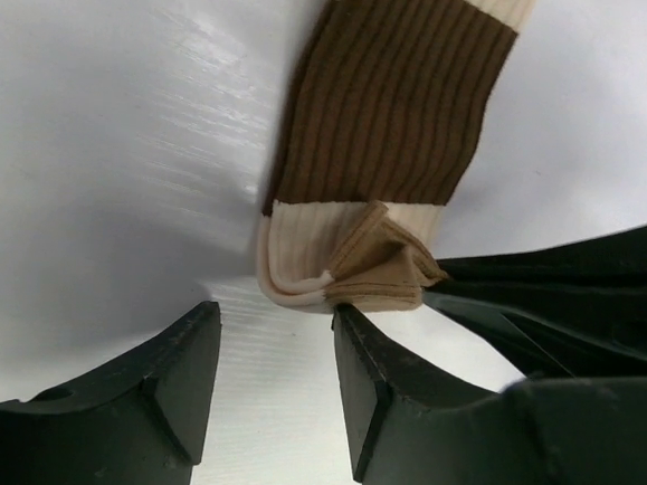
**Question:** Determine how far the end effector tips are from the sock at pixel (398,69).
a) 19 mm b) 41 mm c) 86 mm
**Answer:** c)

